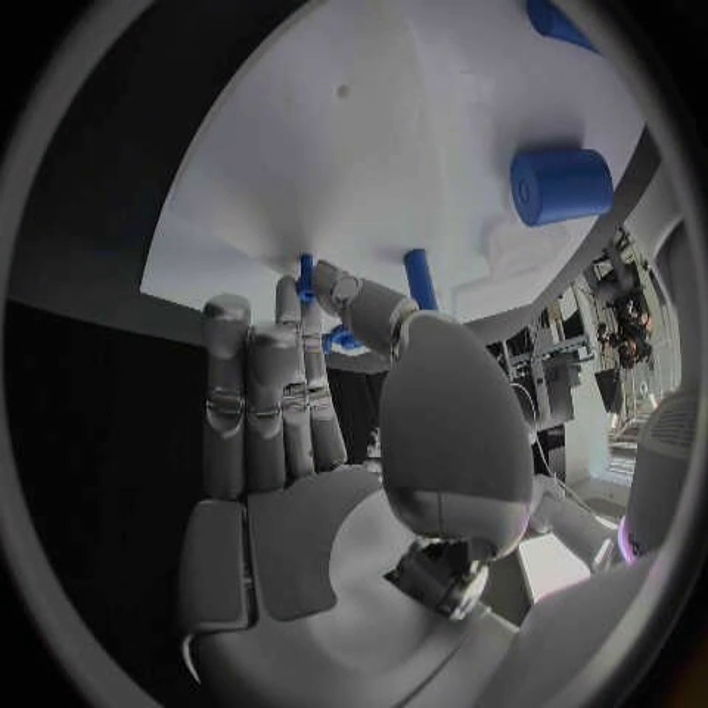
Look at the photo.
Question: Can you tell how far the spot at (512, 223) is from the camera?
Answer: 111 millimeters.

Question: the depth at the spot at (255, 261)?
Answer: 121 millimeters.

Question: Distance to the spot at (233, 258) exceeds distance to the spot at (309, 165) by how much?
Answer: 44 millimeters.

